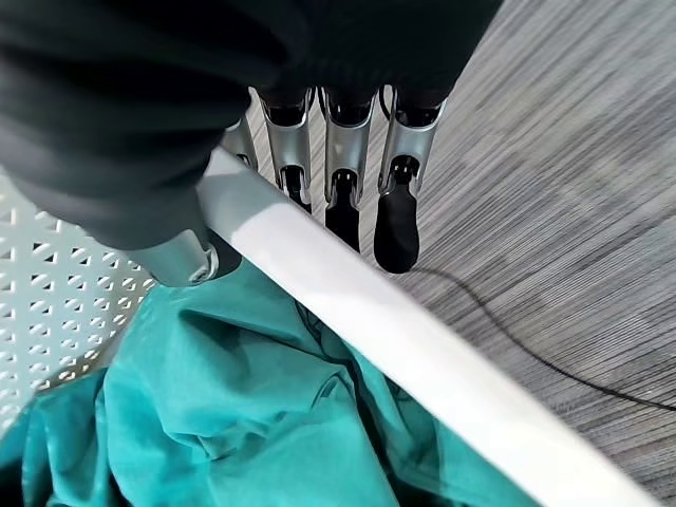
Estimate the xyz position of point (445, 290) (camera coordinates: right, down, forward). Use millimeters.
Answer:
(281, 48, 758)

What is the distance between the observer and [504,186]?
63.1cm

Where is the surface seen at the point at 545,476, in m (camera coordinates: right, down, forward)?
(0.054, 0.050, 0.080)

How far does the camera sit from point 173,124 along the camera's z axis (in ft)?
0.17

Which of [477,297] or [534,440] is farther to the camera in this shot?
[477,297]

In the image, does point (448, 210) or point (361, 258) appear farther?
point (448, 210)

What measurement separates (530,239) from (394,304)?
0.65m

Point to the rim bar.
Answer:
(348, 306)

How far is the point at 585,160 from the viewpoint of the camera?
55.4cm

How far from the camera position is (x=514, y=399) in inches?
3.26

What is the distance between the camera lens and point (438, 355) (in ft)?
0.28

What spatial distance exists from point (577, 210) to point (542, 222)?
0.172 ft

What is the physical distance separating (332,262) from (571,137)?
2.188ft

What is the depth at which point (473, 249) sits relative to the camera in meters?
0.69

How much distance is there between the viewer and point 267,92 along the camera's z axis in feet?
0.33

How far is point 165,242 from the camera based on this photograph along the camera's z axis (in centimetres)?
7.3

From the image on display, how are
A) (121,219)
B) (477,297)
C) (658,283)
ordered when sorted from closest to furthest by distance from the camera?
1. (121,219)
2. (658,283)
3. (477,297)

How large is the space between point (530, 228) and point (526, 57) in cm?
29.9
